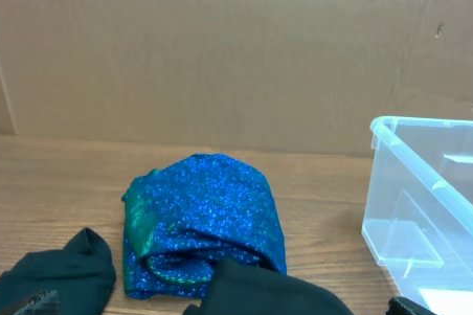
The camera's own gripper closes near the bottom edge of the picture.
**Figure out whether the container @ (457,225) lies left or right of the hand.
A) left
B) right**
B)

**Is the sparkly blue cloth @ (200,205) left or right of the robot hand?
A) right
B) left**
B)

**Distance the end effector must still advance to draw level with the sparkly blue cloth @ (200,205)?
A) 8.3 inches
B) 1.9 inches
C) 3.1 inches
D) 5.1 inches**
A)

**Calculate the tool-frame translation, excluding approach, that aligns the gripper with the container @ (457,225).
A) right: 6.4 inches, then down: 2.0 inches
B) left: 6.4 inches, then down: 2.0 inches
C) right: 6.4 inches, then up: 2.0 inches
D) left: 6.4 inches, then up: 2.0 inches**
A)

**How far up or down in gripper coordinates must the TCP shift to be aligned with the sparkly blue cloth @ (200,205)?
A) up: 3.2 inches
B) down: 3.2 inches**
B)

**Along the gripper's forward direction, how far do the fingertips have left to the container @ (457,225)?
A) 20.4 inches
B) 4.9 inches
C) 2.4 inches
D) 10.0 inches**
B)

